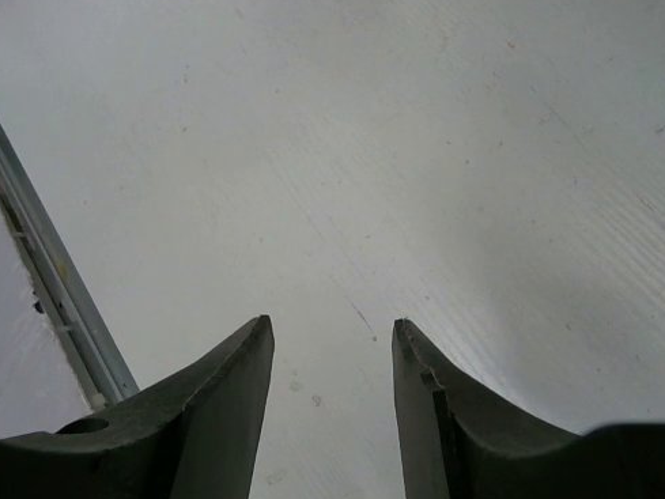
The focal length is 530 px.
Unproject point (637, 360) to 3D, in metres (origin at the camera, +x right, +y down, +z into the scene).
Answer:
(0.126, 0.046, 0.212)

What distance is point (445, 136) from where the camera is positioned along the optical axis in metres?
0.26

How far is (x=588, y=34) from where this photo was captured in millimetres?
234

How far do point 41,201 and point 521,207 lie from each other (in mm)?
360

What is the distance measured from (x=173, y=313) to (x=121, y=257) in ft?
0.20

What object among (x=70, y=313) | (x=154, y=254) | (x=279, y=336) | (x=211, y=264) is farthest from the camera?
(x=70, y=313)

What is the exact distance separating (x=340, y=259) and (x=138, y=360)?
16.3 centimetres

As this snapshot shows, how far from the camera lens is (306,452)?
0.28 meters

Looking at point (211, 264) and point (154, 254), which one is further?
point (154, 254)

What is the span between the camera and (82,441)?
66 mm

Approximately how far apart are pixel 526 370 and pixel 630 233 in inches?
2.89

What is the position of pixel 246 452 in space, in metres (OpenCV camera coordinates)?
(-0.019, 0.045, 0.116)

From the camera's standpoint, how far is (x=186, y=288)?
335 millimetres

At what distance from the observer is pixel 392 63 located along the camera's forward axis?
0.918 feet

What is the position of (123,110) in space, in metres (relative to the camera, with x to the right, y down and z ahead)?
(-0.145, -0.096, 0.378)

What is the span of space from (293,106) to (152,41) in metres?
0.13

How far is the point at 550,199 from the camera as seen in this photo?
235mm

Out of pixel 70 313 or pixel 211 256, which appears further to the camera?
pixel 70 313

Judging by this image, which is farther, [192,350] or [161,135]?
[161,135]

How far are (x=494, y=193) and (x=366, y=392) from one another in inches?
4.62

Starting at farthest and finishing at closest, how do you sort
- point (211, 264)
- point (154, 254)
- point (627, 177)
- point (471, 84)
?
point (154, 254)
point (211, 264)
point (471, 84)
point (627, 177)

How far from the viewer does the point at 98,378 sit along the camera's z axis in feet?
1.24

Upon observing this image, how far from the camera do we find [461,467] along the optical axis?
2.35 inches
